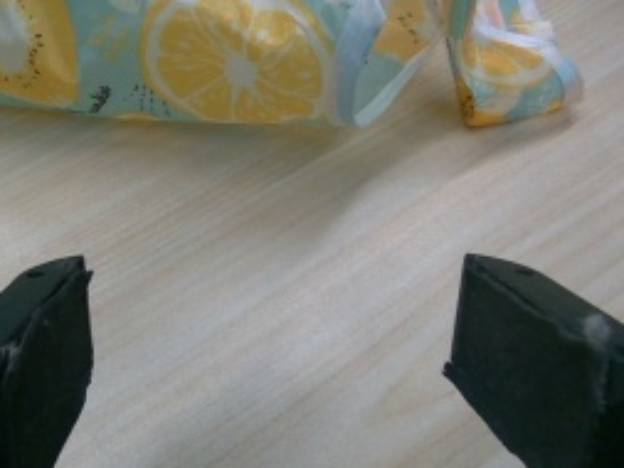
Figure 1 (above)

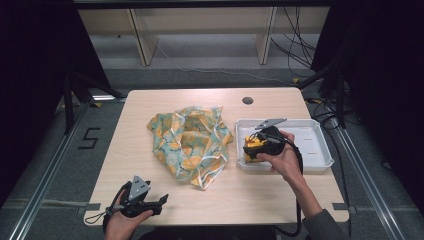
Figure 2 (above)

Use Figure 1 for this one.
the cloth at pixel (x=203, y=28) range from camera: 14.3 centimetres
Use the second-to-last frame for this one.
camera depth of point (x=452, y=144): 18.7 centimetres
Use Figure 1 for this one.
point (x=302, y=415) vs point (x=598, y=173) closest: point (x=302, y=415)
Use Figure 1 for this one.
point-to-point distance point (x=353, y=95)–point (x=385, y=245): 4.5 centimetres
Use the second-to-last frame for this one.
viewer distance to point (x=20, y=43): 14.9 centimetres
